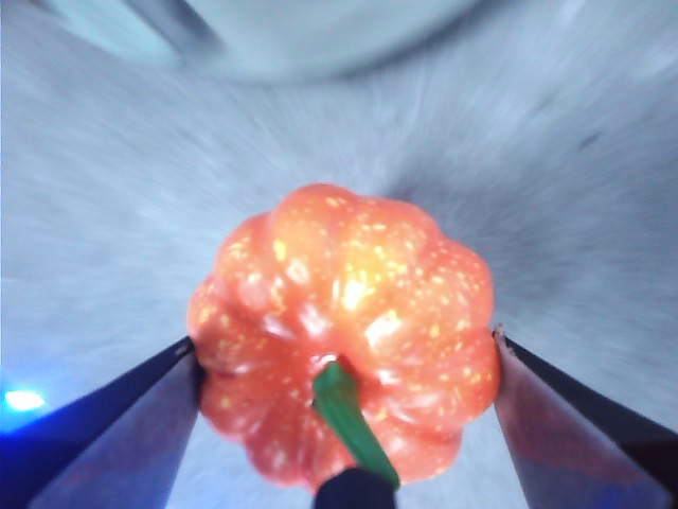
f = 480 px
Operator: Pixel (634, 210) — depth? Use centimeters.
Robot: It's roughly 20.0cm from the lens.
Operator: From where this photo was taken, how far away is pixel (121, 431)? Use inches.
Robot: Looks like 2.8in.
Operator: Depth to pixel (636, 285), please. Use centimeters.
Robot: Close to 20.2cm.
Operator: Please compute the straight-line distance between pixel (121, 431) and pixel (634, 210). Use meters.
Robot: 0.204m
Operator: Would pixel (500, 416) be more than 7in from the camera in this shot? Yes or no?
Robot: no
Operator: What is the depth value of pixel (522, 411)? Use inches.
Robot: The camera is 3.7in from pixel (522, 411).
